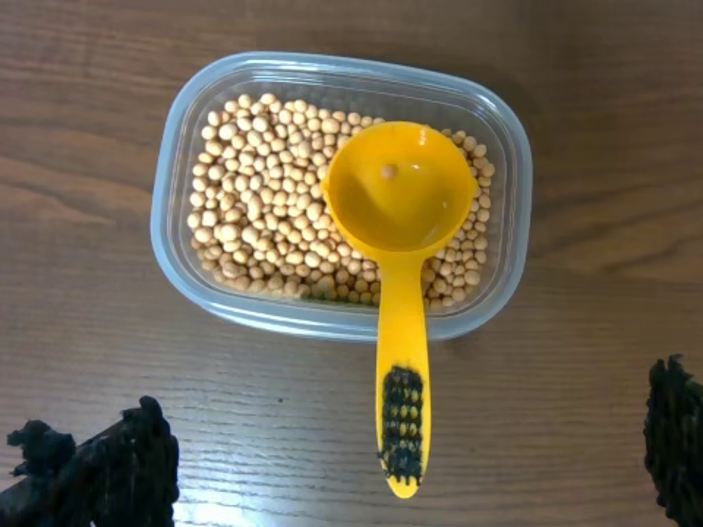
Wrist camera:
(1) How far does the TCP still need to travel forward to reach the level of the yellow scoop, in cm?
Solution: 15.5 centimetres
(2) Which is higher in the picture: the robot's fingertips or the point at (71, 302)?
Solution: the point at (71, 302)
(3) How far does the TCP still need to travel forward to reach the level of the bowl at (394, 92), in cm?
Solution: 16.4 centimetres
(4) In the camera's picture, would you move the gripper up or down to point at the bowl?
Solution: up
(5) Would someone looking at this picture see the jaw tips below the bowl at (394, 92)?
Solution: yes
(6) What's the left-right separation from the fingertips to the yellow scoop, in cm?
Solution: 0.2 centimetres to the right
